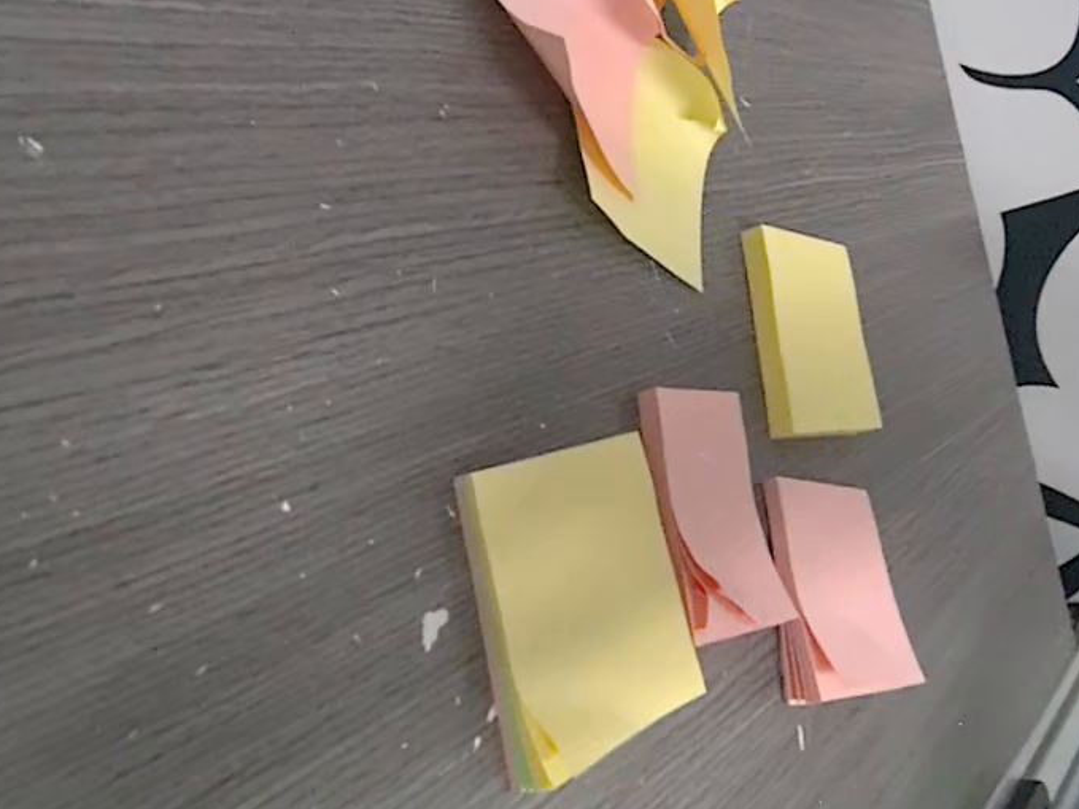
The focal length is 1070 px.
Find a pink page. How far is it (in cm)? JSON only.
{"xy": [688, 421], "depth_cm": 34.8}
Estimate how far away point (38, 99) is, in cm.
20.1
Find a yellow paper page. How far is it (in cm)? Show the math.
Pixel: (816, 369)
Edge pixels: (796, 233), (826, 434)
Size in the image = sqrt((826 - 796)**2 + (434 - 233)**2) = 203 px
True size ~ 7.7 cm
Distance from the camera = focal length * true size / size in the image = 1070 * 7.7 / 203 = 40.6 cm
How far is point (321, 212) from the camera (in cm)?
25.0
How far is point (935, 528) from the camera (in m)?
0.52
